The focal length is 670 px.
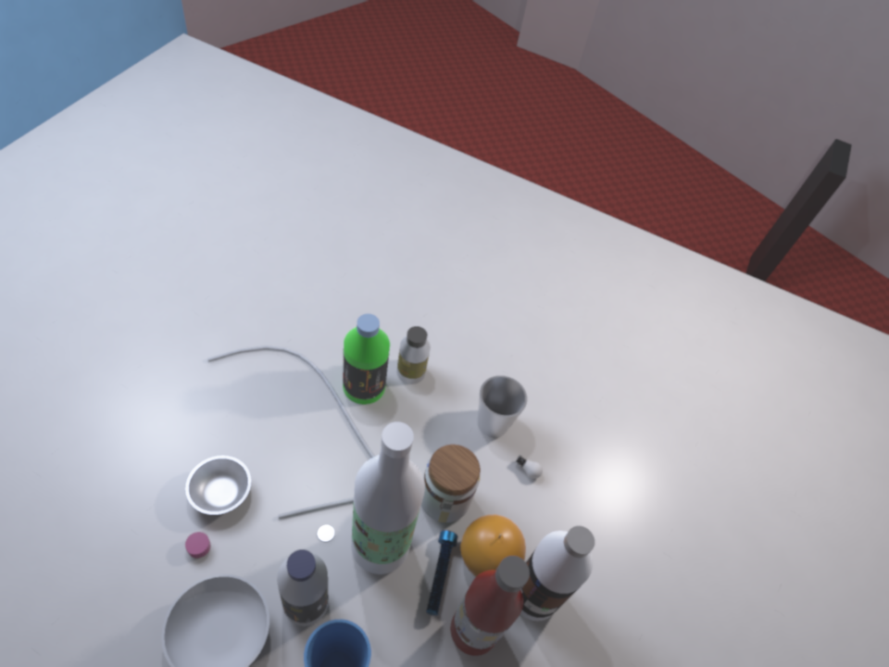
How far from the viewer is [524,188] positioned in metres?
1.333

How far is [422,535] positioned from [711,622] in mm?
390

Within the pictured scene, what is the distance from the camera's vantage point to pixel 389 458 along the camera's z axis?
64.6cm

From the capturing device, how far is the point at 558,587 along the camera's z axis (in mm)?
736

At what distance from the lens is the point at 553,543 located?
0.735 m

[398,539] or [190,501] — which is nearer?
[398,539]

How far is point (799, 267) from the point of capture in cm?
266.7

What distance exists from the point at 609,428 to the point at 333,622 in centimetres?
51.0

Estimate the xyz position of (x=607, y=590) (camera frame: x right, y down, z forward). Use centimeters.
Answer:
(21.2, 33.6, 88.0)

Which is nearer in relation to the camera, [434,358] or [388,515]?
[388,515]

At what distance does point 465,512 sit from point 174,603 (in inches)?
14.49

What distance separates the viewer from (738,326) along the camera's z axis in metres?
1.188

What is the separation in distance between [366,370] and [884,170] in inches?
96.51

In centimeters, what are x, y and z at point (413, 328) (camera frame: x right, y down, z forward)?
(-4.5, -0.7, 96.9)

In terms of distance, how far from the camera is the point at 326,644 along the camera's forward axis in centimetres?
75.7

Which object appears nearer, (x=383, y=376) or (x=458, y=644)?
(x=458, y=644)

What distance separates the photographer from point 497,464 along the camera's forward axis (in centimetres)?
96.7
